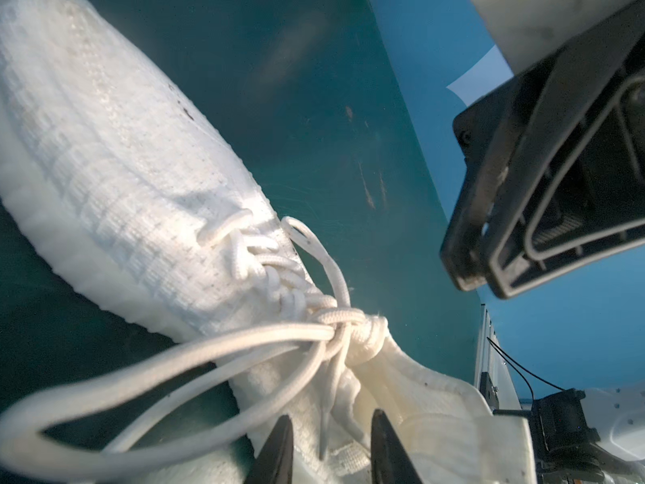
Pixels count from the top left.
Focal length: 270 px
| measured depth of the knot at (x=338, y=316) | 4 inches |
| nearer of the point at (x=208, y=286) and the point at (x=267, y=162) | the point at (x=208, y=286) |
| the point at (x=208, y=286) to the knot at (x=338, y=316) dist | 2 inches |
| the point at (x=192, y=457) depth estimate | 4 inches |
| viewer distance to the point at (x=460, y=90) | 22 inches |
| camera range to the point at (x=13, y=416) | 3 inches |
